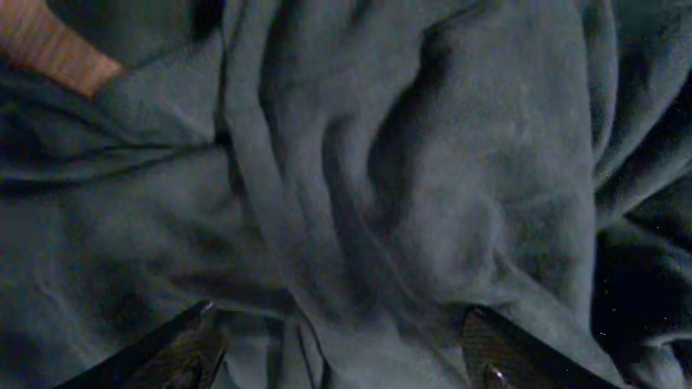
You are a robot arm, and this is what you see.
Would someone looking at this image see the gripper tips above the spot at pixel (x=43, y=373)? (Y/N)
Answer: Y.
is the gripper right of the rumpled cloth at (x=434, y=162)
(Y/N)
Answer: N
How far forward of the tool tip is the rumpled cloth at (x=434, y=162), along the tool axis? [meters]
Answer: Roughly 0.020 m.
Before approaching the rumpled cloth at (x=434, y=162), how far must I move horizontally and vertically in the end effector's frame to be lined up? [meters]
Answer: Right by 0.025 m / up by 0.039 m.
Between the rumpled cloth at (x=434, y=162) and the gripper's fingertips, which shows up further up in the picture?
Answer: The rumpled cloth at (x=434, y=162).
